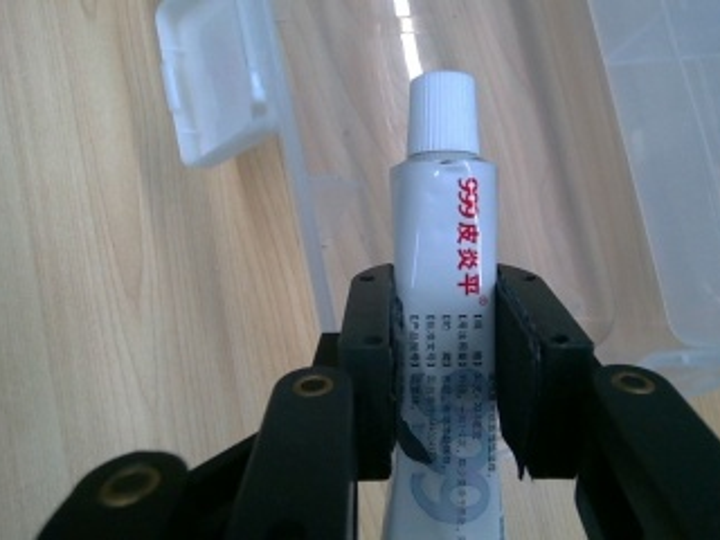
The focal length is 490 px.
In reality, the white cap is 1.4 cm wide.
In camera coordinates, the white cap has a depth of 9.8 cm.
